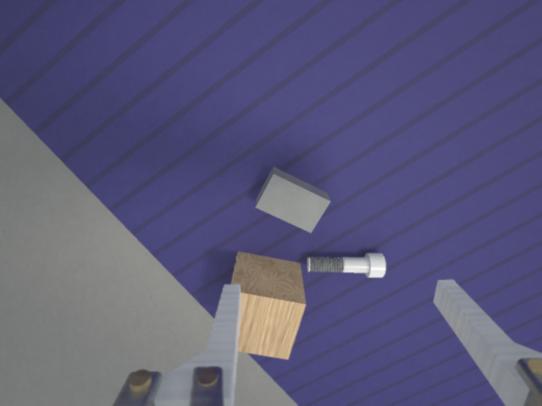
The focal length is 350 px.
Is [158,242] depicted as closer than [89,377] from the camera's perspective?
Yes

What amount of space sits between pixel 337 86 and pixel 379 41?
1.20 inches

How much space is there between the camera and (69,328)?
0.262m

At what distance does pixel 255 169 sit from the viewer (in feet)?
0.698

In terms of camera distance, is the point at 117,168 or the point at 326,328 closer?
the point at 117,168

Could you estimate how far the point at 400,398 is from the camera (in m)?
0.289

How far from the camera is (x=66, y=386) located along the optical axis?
285 mm

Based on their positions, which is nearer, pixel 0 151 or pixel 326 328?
pixel 0 151

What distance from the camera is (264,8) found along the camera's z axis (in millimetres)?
180

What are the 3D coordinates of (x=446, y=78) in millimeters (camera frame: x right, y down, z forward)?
(95, -68, 193)

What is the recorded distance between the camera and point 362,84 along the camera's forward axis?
0.194 m

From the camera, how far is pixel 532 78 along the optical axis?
0.193 metres

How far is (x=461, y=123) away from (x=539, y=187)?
68mm

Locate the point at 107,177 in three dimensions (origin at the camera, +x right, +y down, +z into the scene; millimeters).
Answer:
(-99, -16, 215)

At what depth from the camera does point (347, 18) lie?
18.1cm

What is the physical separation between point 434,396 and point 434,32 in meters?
0.271

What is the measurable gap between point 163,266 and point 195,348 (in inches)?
2.95
